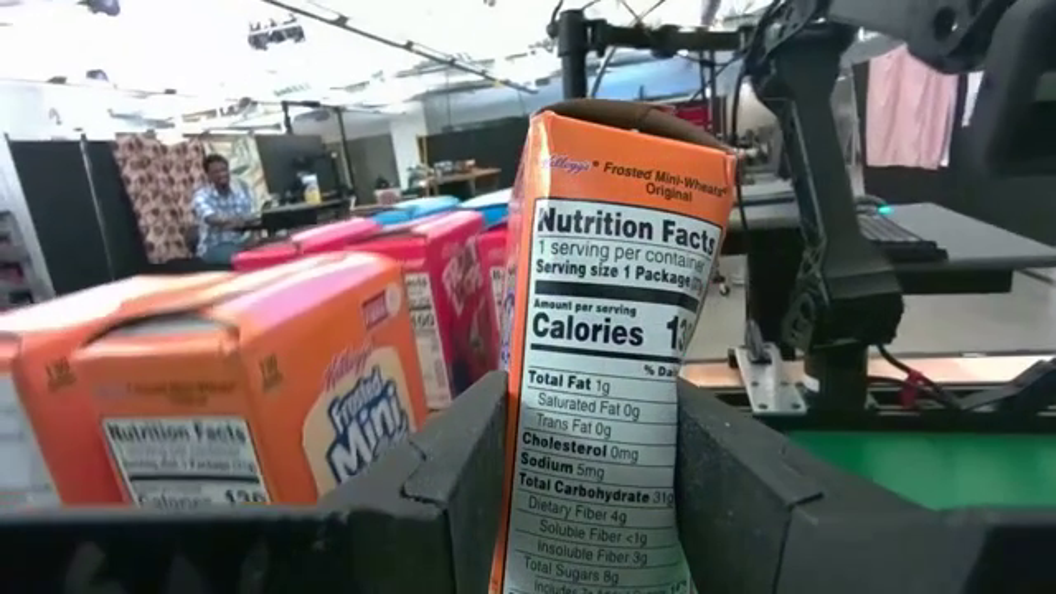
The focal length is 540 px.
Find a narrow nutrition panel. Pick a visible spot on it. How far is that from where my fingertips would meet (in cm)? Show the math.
Where the fingertips would meet: pixel (582, 395), depth ~ 11.0 cm
Narrow nutrition panel: pixel (611, 380), depth ~ 8.9 cm
Ahead = object depth - fingertip depth = 8.9 - 11.0 = -2.1 cm
Right of the fingertips ~ 0.3 cm
Down from the fingertips ~ -0.6 cm
Distance = sqrt(ahead**2 + right**2 + down**2) = sqrt((-2.1)**2 + 0.3**2 + (-0.6)**2) = 2.2 cm
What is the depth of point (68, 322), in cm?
12.9
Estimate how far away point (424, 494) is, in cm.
6.0
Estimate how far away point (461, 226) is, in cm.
25.5
